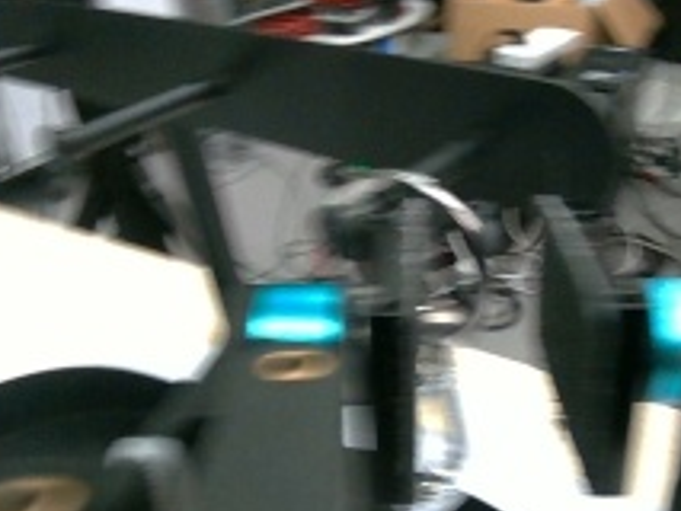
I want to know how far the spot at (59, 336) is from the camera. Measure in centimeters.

40.0 centimeters

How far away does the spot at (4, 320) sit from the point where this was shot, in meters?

0.419 meters

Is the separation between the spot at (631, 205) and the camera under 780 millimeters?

No

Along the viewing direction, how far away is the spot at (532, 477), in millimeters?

275 millimeters

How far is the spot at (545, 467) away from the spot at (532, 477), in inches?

0.3 inches

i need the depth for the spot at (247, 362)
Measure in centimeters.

7.8 centimeters

